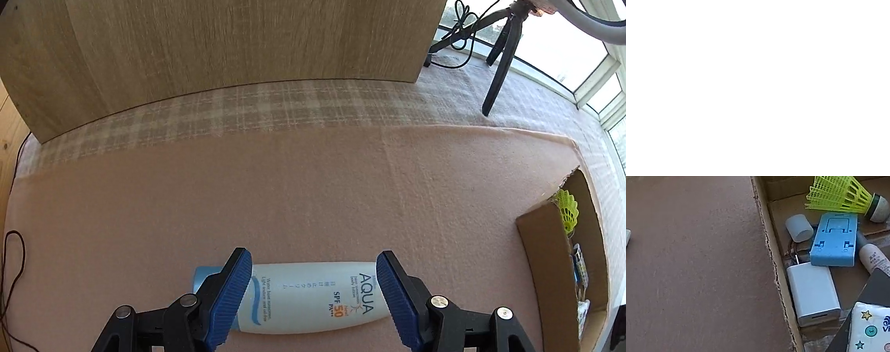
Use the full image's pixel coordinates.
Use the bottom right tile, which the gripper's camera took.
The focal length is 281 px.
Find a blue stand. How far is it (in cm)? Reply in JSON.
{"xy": [834, 238], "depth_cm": 22.5}
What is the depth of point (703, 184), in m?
0.356
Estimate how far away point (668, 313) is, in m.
0.274
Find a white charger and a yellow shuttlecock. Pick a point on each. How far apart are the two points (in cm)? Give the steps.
White charger: pixel (813, 293), depth ≈ 21.0 cm
Yellow shuttlecock: pixel (846, 193), depth ≈ 22.9 cm
Offset in the image plane ≈ 9.9 cm
Depth offset = 22.9 − 21.0 = 1.9 cm
Total distance = √(offset in the image plane² + depth offset²) = √(9.9² + 1.9²) = 10.1 cm
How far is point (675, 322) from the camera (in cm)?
26.7
